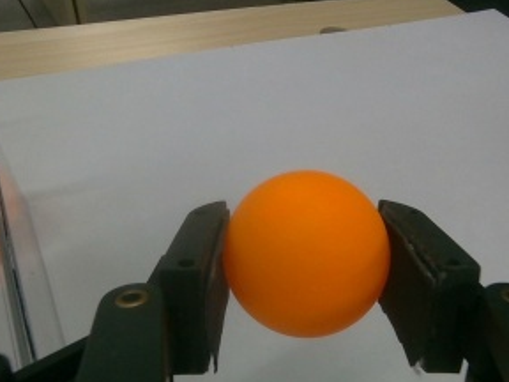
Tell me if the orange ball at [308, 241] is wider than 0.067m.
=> No
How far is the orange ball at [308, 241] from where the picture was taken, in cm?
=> Depth: 6.8cm.
